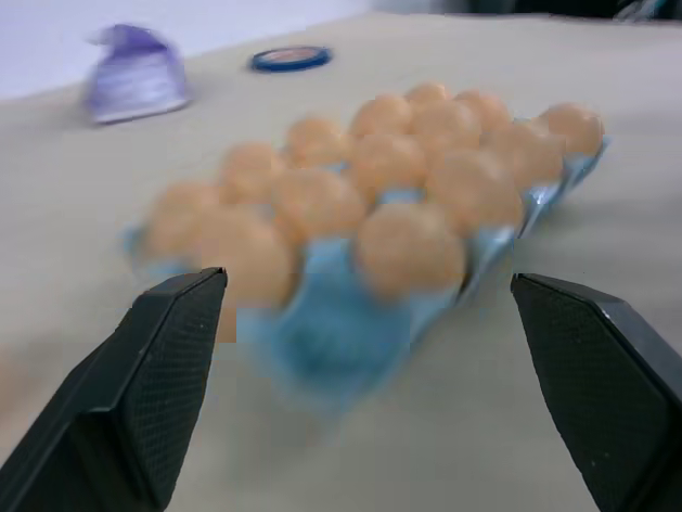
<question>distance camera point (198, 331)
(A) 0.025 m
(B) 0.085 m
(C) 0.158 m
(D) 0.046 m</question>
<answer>(B) 0.085 m</answer>
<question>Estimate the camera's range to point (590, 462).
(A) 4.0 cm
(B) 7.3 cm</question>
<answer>(B) 7.3 cm</answer>
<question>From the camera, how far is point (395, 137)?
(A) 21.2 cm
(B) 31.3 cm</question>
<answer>(A) 21.2 cm</answer>
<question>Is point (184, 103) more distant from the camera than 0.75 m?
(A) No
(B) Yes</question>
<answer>(A) No</answer>
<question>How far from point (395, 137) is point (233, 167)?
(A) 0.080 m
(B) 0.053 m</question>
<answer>(A) 0.080 m</answer>
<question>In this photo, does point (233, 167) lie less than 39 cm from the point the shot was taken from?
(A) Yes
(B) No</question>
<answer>(A) Yes</answer>
